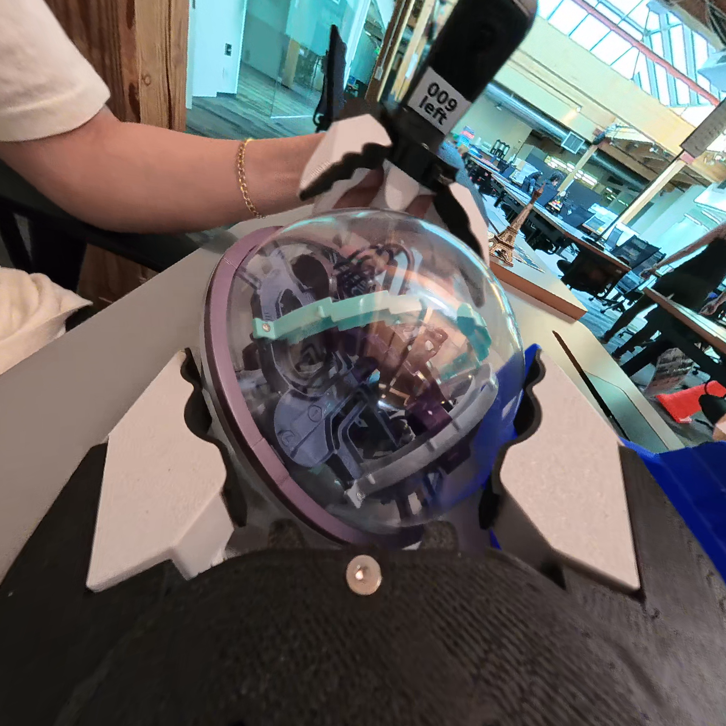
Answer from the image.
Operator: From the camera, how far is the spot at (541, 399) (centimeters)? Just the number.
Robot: 9.3
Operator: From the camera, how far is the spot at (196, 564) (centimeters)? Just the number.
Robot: 6.1
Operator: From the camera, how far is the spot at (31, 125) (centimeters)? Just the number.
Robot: 23.9
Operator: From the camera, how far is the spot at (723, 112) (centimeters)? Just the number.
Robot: 217.6
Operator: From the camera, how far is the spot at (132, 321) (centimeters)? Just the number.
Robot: 22.2
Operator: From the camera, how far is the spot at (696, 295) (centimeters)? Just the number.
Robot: 217.4
